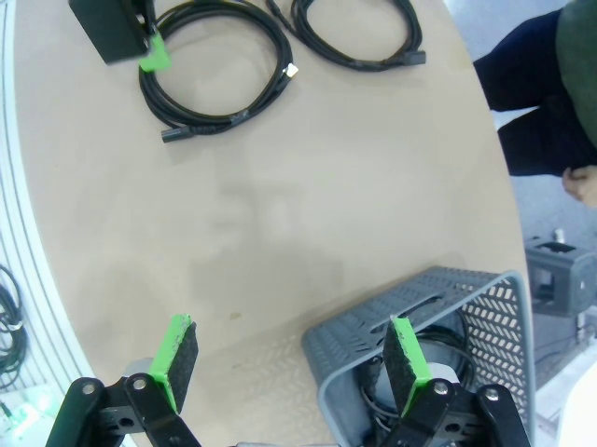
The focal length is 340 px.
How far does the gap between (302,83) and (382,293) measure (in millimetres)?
257

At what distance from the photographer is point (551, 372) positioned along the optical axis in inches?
60.04

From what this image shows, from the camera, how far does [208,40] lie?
0.333 meters

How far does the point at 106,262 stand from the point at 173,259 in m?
0.078

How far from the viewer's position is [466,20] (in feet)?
4.348

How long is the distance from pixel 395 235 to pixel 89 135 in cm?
36.7

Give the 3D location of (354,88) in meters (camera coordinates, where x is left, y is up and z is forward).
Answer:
(-0.063, 0.164, 0.365)

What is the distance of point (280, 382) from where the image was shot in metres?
0.366

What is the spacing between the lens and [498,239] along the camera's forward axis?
0.411 meters

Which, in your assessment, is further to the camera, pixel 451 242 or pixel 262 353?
pixel 451 242

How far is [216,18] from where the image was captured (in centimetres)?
33.2

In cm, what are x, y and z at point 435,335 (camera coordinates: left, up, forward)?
(-16.7, -12.9, 38.0)

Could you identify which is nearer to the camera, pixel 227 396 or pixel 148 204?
pixel 148 204

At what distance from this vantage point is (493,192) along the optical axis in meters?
0.406

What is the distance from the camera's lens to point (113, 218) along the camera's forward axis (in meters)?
0.326

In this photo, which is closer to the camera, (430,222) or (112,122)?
(112,122)

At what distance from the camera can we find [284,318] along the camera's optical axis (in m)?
0.363

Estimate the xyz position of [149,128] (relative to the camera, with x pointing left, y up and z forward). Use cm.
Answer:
(16.0, 11.1, 32.8)

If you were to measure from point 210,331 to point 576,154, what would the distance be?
726mm

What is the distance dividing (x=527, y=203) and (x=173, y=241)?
1.682 meters

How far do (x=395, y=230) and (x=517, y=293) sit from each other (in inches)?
6.15
